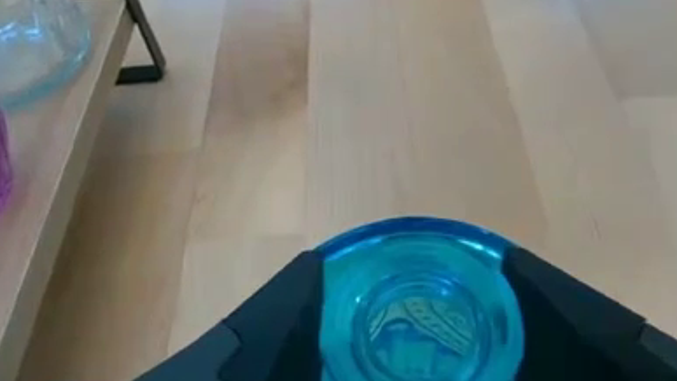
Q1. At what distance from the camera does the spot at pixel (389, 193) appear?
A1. Maybe 228mm.

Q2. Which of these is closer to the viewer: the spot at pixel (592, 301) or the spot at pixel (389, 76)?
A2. Closer: the spot at pixel (592, 301)

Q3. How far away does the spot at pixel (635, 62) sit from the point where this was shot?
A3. Around 260mm.

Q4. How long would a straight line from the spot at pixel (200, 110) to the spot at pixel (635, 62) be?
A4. approx 206mm

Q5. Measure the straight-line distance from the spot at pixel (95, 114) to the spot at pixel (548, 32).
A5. I'd say 212mm.

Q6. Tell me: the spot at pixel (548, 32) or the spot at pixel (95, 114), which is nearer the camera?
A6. The spot at pixel (95, 114) is nearer the lens.

